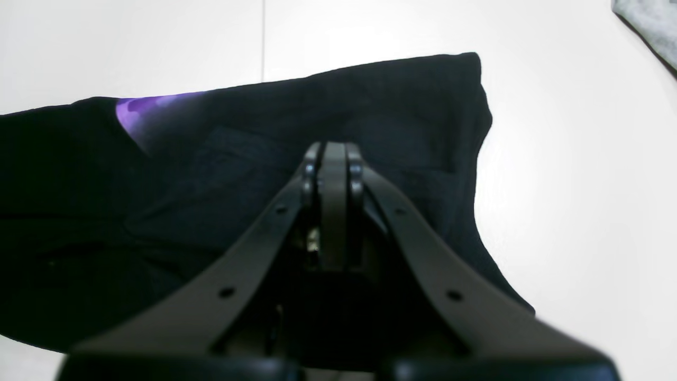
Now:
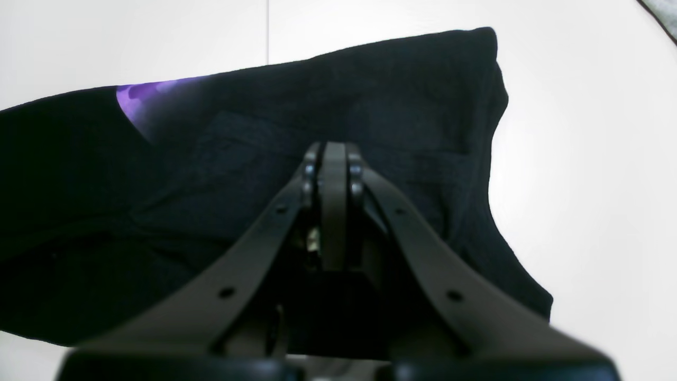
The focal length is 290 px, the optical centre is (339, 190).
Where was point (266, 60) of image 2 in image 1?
[261, 78]
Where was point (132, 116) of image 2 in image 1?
[129, 128]
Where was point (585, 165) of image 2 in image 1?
[567, 181]
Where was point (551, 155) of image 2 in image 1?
[535, 171]
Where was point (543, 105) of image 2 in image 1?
[528, 123]
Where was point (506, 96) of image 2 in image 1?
[491, 117]
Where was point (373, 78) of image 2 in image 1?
[365, 95]
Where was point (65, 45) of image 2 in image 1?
[64, 57]
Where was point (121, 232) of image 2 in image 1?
[115, 243]
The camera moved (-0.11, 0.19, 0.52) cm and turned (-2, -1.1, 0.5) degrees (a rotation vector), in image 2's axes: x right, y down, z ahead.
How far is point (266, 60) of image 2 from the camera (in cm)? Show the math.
Same point in image 1: (261, 78)
Lens distortion: small
Corrected for the turn = (261, 78) rotated by (2, 1.1, -0.5) degrees = (265, 67)
Shift in y = 67 - 60 = 7 px, too small to triangulate
Depth by eye ≈ 21.4 cm
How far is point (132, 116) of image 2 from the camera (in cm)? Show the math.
Same point in image 1: (129, 128)
Lens distortion: small
Corrected for the turn = (129, 128) rotated by (2, 1.1, -0.5) degrees = (135, 120)
Shift in y = 120 - 116 = 4 px, too small to triangulate
Depth by eye ≈ 17.4 cm
